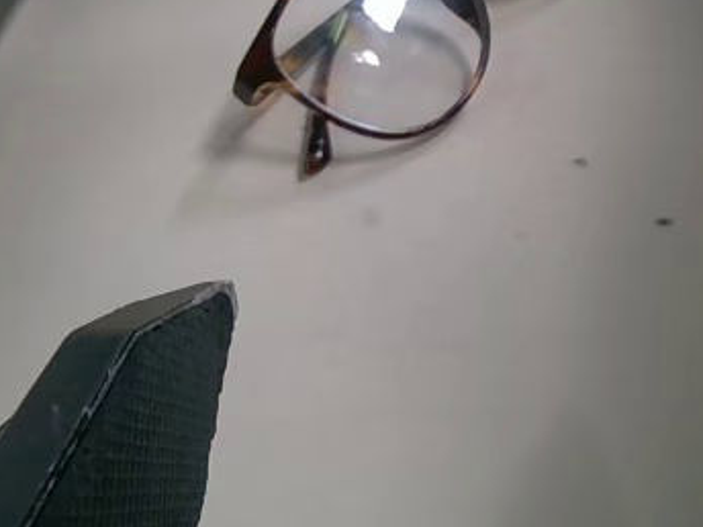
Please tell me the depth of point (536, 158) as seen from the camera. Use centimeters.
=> Approximately 17 cm
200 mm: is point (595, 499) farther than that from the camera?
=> No
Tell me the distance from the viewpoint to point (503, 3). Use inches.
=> Approximately 8 in
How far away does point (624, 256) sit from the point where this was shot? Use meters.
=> Approximately 0.15 m
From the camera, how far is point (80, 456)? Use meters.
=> Approximately 0.07 m
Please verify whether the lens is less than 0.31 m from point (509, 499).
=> Yes
